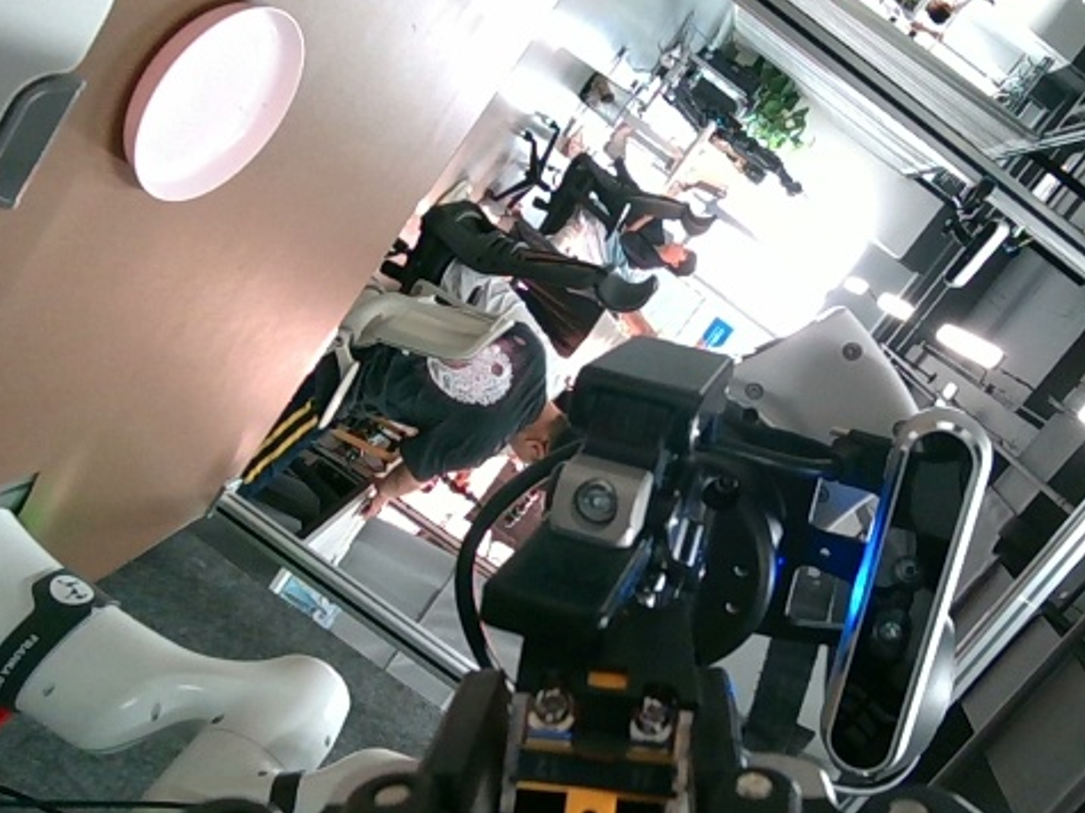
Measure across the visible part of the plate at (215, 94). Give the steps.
Real size ~ 18.6 cm
Opposite edges: (135, 175), (291, 18)
Size in pixels = sqrt((291 - 135)**2 + (175 - 18)**2) = 221 px
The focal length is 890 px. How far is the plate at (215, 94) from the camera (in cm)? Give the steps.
Depth = focal length * real size / size in pixels = 890 * 18.6 / 221 = 74.9 cm
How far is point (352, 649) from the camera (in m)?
1.571
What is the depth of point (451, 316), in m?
2.292
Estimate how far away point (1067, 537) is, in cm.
141.9
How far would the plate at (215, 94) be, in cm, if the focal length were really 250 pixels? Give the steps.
Depth = focal length * real size / size in pixels = 250 * 18.6 / 221 = 21.0 cm
